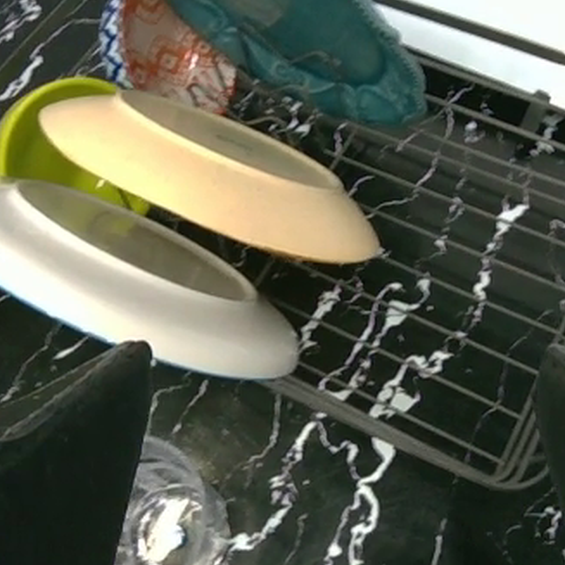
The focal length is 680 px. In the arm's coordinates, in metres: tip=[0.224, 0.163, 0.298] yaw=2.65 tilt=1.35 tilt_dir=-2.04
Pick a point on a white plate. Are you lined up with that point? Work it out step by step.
White plate: at (92, 263)
Where the gripper would land if it went straight down: (388, 524)
Offset right in the image ≈ -0.113 m
Offset up in the image ≈ 0.082 m
Image right, in the arm's axes = (cos(yaw), sin(yaw)) = (cos(2.65), sin(2.65)) = (-0.882, 0.472)
Image up, in the arm's axes = (-sin(yaw), cos(yaw)) = (-0.472, -0.882)
Move = offset right * image right + offset up * image up = -0.113 * (-0.882, 0.472) + 0.082 * (-0.472, -0.882) = (0.061, -0.126) m
Target = tip + move = (0.224, 0.163) + (0.061, -0.126) = (0.285, 0.037) m
Distance to move = sqrt(0.061^2 + (-0.126)^2) = 0.140 m
Lined up (within 0.02 m)? 0.140 >= 0.02, so no
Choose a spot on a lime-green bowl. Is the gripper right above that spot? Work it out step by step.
Lime-green bowl: at (23, 154)
Where the gripper would land if it went straight down: (388, 524)
Offset right in the image ≈ -0.207 m
Offset up in the image ≈ 0.196 m
Image right, in the arm's axes = (cos(yaw), sin(yaw)) = (cos(2.65), sin(2.65)) = (-0.882, 0.472)
Image up, in the arm's axes = (-sin(yaw), cos(yaw)) = (-0.472, -0.882)
Move = offset right * image right + offset up * image up = -0.207 * (-0.882, 0.472) + 0.196 * (-0.472, -0.882) = (0.090, -0.271) m
Target = tip + move = (0.224, 0.163) + (0.090, -0.271) = (0.314, -0.108) m
Distance to move = sqrt(0.090^2 + (-0.271)^2) = 0.286 m
Lined up (within 0.02 m)? 0.286 >= 0.02, so no
